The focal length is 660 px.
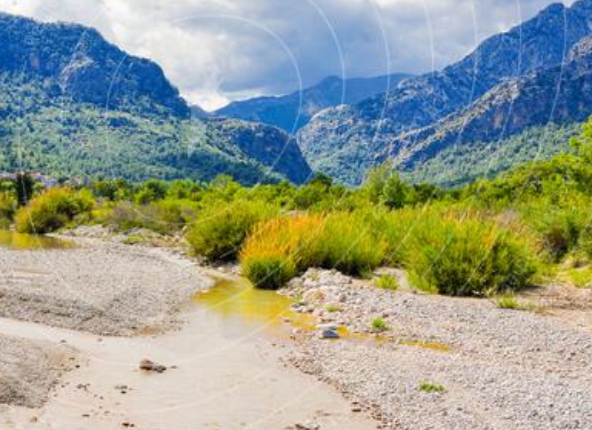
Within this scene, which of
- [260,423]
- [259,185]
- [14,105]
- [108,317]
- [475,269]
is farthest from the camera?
[14,105]

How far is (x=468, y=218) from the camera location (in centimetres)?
2225

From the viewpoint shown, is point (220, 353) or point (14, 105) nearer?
point (220, 353)

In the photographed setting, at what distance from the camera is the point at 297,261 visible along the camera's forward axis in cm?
2213

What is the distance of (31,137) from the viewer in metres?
66.1

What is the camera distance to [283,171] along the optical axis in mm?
71244

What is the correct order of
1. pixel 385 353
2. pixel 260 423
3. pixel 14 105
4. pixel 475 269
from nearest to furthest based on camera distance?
pixel 260 423 < pixel 385 353 < pixel 475 269 < pixel 14 105

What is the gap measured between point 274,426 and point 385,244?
15.1 m

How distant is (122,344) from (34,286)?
6.16 m

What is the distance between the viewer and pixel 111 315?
50.4ft

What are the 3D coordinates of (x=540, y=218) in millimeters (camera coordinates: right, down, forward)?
(8642, 55, 25395)

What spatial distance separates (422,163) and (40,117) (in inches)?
1681

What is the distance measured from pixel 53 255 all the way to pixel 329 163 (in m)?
37.1

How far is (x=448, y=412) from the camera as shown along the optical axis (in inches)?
360

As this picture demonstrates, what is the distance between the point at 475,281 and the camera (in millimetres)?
19149

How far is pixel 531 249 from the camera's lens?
2186 cm

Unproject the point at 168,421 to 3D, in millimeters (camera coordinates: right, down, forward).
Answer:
(-1673, 2661, 8666)

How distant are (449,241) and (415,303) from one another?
10.7 ft

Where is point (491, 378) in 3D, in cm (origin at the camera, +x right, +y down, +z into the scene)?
(287, 243, 1075)

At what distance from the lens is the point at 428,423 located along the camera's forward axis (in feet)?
29.0

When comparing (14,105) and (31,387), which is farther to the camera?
(14,105)

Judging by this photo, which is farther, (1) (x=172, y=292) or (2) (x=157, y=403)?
(1) (x=172, y=292)

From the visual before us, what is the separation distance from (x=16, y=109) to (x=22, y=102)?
2.04m
